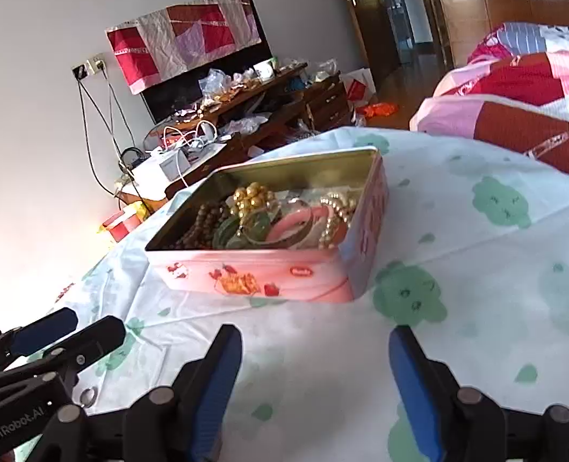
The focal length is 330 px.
the spot at pixel <145, 229> distance from lens: 16.7 inches
the spot at pixel <92, 297> distance from lens: 13.2 inches
the spot at pixel <413, 87> distance from lens: 105.3 inches
the spot at pixel <267, 105> distance from lens: 70.4 inches
the spot at pixel <354, 312> distance from lens: 8.4 inches
the spot at pixel <207, 15> distance from lens: 58.5 inches
the spot at pixel <413, 87> ↔ the spot at pixel <207, 15> distance: 78.9 inches
